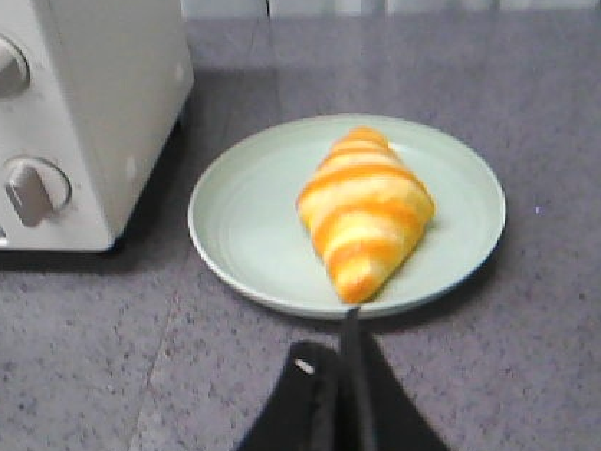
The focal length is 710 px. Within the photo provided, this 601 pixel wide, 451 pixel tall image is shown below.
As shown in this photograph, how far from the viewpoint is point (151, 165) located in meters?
0.472

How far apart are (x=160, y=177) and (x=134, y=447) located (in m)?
0.223

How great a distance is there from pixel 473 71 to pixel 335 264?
29.5 cm

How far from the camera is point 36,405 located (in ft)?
1.223

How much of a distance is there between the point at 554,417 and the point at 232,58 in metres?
0.446

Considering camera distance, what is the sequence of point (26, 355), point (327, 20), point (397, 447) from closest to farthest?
1. point (397, 447)
2. point (26, 355)
3. point (327, 20)

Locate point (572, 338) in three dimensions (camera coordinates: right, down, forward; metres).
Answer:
(0.147, 0.061, 0.381)

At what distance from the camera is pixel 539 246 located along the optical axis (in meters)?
0.437

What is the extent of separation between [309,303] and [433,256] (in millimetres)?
83

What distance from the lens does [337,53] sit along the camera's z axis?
65.7 cm

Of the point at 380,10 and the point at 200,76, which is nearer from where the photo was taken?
the point at 200,76

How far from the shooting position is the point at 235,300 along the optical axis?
41.9cm

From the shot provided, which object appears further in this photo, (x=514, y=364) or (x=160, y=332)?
(x=160, y=332)

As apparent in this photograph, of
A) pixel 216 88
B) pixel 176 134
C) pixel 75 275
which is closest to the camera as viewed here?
pixel 75 275

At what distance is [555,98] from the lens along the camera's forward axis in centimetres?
56.7

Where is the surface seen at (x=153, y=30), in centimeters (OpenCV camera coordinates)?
(-9.7, -12.8, 46.6)

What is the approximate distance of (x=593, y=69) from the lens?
0.601 metres

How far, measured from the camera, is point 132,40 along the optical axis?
1.416 ft

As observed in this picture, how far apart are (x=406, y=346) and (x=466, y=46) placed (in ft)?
1.205

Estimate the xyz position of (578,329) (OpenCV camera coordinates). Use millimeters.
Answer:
(151, 57, 385)

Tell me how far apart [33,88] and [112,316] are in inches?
5.50

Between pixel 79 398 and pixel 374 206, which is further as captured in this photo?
pixel 374 206

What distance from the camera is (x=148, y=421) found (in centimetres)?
36.1
